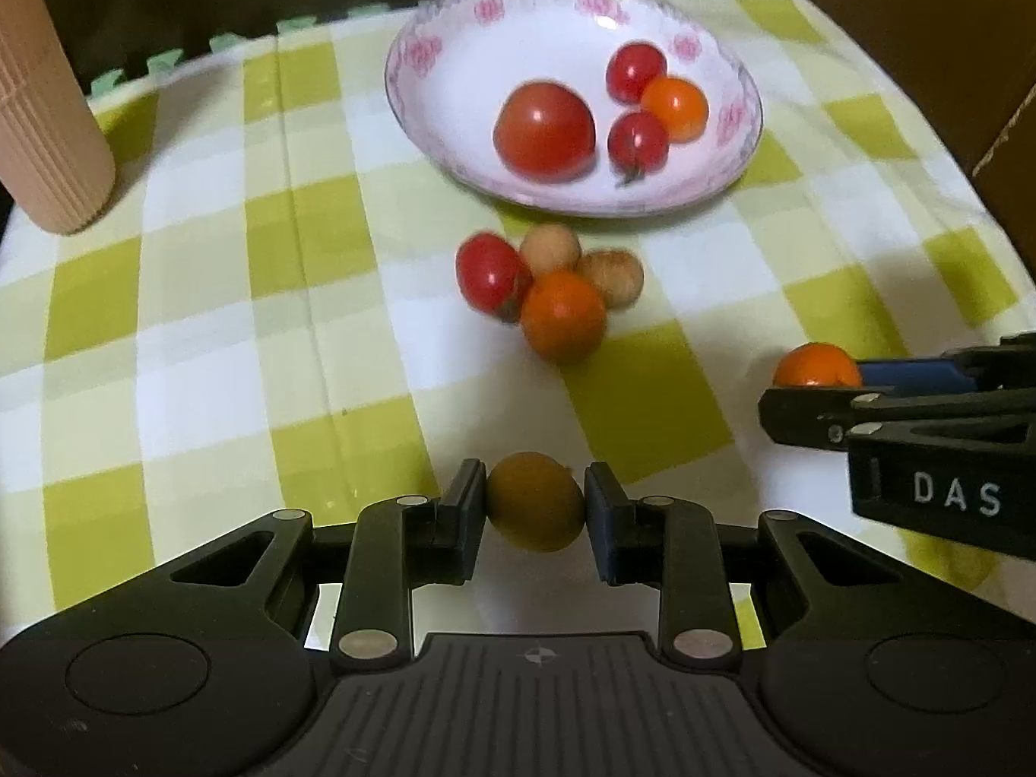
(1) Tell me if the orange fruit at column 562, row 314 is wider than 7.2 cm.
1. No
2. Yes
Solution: 1.
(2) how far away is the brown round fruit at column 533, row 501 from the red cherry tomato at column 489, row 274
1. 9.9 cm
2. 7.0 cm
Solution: 1.
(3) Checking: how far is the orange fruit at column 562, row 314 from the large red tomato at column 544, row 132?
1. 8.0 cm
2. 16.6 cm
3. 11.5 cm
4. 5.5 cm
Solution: 1.
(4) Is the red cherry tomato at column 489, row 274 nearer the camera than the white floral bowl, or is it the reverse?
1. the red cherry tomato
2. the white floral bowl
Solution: 1.
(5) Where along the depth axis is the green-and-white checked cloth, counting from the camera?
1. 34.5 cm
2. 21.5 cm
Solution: 2.
